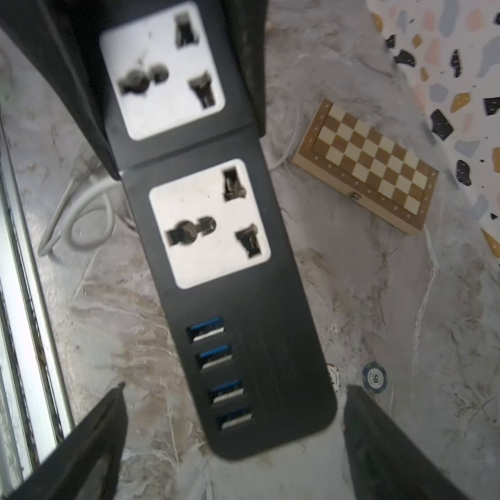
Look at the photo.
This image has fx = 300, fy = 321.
In this image, the depth of the wooden folding chessboard at (366, 167) is roughly 495 mm.
The length of the wooden folding chessboard at (366, 167) is about 241 mm.
